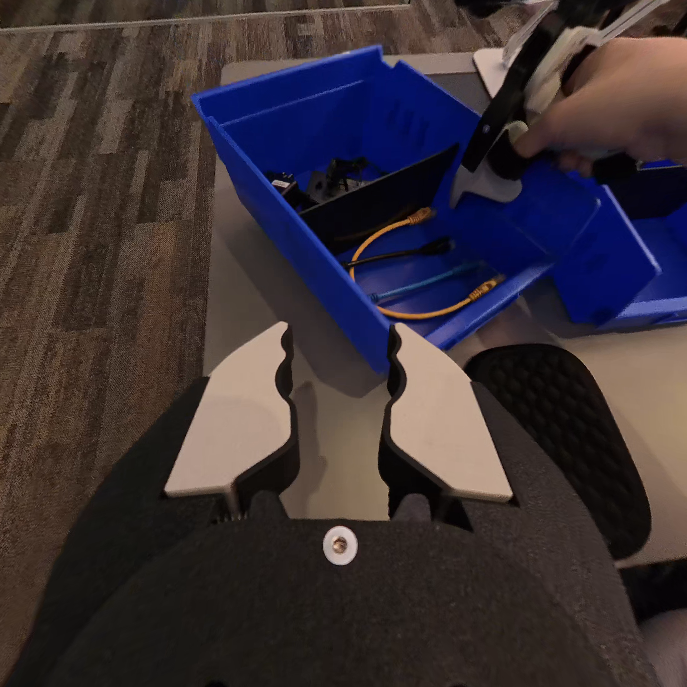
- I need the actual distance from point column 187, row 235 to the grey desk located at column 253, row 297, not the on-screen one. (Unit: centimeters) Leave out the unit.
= 119.7
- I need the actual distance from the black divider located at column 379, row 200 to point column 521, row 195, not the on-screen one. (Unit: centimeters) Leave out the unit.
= 13.0
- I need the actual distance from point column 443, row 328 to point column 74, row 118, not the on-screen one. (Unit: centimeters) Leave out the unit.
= 239.3
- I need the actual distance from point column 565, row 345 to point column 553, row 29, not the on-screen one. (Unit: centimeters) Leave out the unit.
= 26.2
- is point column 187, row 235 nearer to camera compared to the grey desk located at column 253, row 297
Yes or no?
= No
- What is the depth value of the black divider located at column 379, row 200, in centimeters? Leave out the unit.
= 28.5
